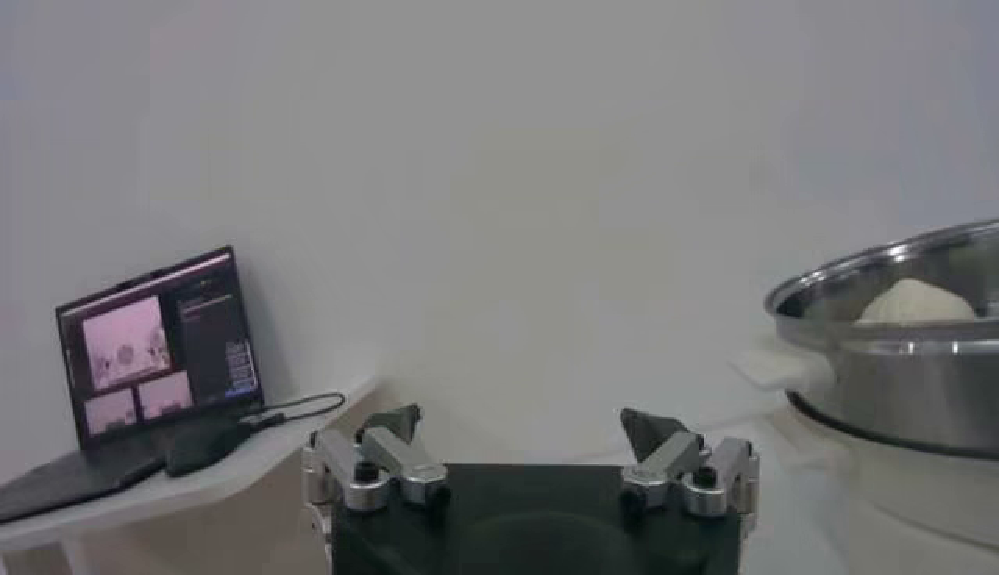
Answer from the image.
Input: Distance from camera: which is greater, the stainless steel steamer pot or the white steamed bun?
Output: The more distant is the white steamed bun.
